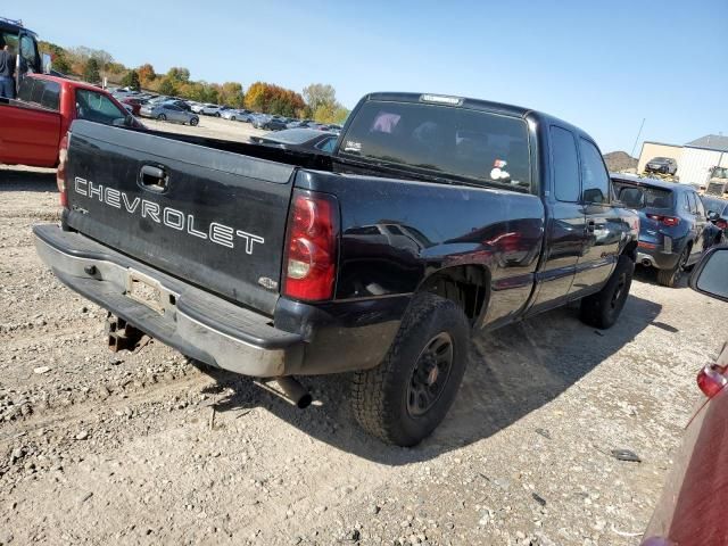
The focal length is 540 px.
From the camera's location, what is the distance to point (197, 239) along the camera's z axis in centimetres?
251

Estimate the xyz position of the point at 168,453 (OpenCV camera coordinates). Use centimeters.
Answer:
(-97, 90, 269)

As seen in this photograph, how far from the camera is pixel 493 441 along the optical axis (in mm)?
3307

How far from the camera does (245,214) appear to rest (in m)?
2.31

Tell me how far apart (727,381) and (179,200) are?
2.30 meters

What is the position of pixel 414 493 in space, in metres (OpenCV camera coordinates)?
(0.25, 1.11, 2.72)

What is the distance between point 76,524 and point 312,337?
1.20 metres

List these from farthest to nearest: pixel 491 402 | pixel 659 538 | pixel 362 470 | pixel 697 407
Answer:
pixel 491 402
pixel 362 470
pixel 697 407
pixel 659 538

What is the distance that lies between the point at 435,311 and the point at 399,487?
36.0 inches

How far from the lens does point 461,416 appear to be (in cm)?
356

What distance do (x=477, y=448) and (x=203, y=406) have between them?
1630mm

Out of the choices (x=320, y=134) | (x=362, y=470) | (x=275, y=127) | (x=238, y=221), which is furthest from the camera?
(x=275, y=127)

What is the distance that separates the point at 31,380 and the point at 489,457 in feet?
8.70

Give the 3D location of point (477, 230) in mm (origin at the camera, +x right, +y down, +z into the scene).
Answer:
(631, -238, 3012)

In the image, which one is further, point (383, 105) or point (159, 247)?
point (383, 105)

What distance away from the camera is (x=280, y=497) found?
99.5 inches

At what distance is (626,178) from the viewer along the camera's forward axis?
902cm

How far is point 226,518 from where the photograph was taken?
7.66 feet

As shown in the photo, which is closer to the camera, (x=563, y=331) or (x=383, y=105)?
(x=383, y=105)

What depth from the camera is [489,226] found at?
3121 mm

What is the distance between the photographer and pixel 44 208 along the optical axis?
725 cm

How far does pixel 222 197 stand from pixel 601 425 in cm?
304

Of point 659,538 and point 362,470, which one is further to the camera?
point 362,470
